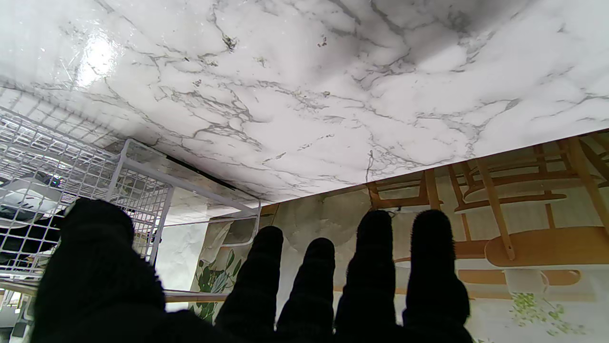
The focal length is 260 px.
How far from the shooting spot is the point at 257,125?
273 mm

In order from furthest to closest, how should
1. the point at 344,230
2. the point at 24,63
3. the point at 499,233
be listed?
the point at 344,230, the point at 499,233, the point at 24,63

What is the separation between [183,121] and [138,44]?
95 mm

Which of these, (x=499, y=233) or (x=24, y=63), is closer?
(x=24, y=63)

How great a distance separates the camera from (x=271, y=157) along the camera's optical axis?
34.3 cm

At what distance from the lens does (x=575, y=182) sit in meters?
0.409

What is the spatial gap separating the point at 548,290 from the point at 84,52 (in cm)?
59.2

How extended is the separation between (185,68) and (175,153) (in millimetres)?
164

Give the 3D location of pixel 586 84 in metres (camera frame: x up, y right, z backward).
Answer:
(0.075, 0.221, -0.195)

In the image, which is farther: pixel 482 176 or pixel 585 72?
pixel 482 176

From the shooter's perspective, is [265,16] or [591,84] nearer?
[265,16]

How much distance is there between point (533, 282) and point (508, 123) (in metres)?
0.276

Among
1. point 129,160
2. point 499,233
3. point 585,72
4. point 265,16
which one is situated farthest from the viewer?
point 499,233

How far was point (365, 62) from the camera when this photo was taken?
0.190m

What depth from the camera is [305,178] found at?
398 millimetres

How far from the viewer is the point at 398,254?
51.8 cm

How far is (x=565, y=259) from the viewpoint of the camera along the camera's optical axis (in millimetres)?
364

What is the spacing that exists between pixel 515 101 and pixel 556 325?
323 millimetres

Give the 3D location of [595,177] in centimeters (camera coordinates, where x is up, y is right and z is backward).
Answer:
(0.8, 46.5, -39.8)

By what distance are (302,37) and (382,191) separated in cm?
50.4

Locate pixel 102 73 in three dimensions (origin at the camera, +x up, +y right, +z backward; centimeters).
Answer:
(9.0, -16.3, -21.3)

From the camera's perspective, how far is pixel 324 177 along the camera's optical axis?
0.394 m

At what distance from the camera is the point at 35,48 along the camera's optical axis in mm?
192
